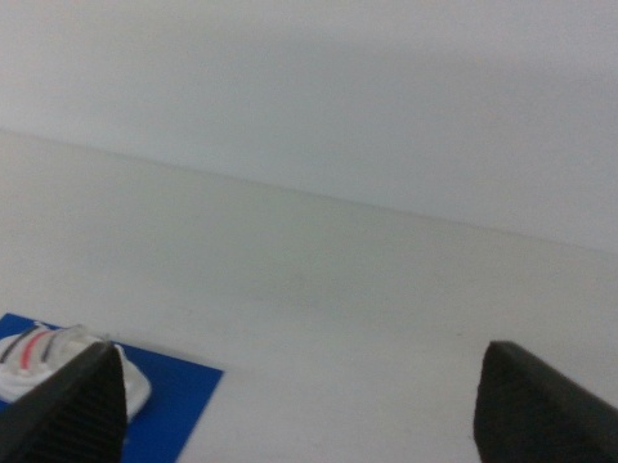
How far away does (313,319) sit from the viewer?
497 millimetres

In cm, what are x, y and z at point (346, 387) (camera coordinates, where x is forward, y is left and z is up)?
(44.0, -2.8, -11.7)

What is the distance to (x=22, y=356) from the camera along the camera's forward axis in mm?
390

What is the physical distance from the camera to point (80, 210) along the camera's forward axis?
602 mm

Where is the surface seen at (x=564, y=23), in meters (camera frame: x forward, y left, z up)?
(0.492, -0.206, 0.168)

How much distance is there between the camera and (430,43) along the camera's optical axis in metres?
0.527

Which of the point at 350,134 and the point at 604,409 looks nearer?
the point at 604,409

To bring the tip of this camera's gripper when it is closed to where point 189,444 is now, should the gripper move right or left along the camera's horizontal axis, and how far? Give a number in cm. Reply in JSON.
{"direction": "left", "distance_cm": 7.8}

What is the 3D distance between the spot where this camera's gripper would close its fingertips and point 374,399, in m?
0.332

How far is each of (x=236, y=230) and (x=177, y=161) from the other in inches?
5.67

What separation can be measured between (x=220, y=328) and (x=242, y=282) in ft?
0.197

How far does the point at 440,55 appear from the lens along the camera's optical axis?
0.532m

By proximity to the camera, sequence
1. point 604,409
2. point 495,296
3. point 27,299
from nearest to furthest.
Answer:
point 604,409 → point 27,299 → point 495,296

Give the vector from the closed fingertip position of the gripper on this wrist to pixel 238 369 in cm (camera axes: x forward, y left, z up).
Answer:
(32.7, 5.2, -7.4)

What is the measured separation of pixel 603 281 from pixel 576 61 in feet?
0.667

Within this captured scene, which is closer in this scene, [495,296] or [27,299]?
[27,299]

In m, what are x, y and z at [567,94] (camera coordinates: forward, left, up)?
(0.524, -0.221, 0.118)

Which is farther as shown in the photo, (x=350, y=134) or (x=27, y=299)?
(x=350, y=134)

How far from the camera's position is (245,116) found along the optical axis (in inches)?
24.34

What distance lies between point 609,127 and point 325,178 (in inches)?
10.48

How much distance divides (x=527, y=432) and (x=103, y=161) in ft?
2.149

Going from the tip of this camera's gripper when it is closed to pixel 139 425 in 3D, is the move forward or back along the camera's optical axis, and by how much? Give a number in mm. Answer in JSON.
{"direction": "forward", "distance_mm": 279}

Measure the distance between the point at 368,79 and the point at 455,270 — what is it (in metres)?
0.199

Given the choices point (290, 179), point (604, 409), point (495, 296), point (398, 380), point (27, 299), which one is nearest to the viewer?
point (604, 409)

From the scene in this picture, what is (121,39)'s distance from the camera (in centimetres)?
60.2

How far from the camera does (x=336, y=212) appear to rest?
2.056 ft

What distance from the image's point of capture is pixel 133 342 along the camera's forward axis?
46.0 centimetres
